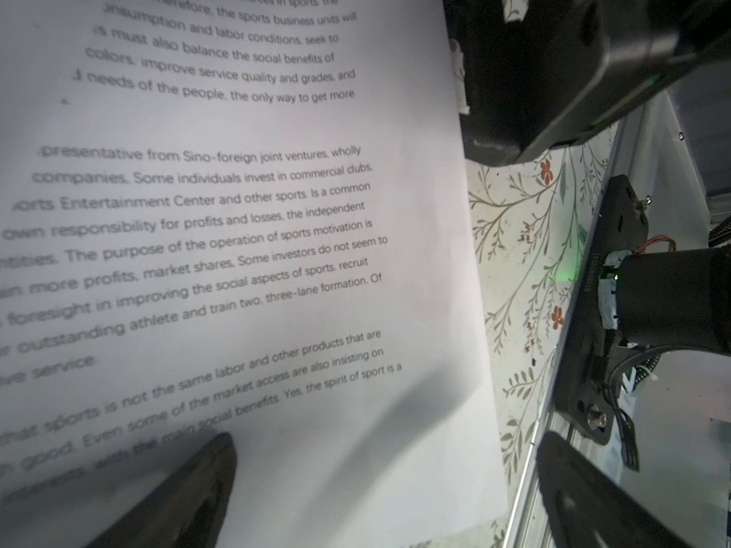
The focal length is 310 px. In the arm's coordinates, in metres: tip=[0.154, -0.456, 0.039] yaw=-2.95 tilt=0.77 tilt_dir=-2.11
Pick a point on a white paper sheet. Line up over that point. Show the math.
White paper sheet: at (114, 263)
Spot straight below the gripper: (340, 421)
Error right in the picture ≈ -0.069 m
Error up in the picture ≈ 0.053 m
Picture right, in the arm's axes = (cos(yaw), sin(yaw)) = (cos(-2.95), sin(-2.95)) = (-0.982, -0.190)
Picture up, in the arm's axes = (-sin(yaw), cos(yaw)) = (0.190, -0.982)
Move = error right × picture right + error up × picture up = -0.069 × (-0.982, -0.190) + 0.053 × (0.190, -0.982) = (0.078, -0.039) m
New position = tip + move = (0.154, -0.456) + (0.078, -0.039) = (0.232, -0.495) m
Distance to move = √(0.078² + (-0.039)²) = 0.087 m
Lined up to begin with (within 0.02 m)? 0.087 ≥ 0.02, so no
